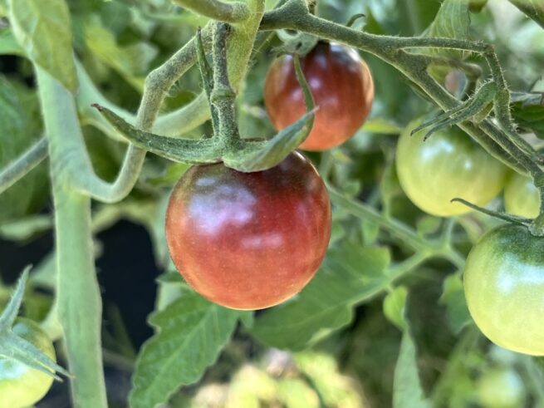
Q: How wide does the ripe dark red tomato located at (x=249, y=232) measure? Roughly is fine.
A: approx. 3 cm
Q: Measure the width of the pale green tomato located at (x=446, y=170) from the image. Roughly is fine.
A: approx. 3 cm
Q: I'm curious how long the tomato stem attachment located at (x=223, y=89) is. Roughly is fine.
A: approx. 2 cm
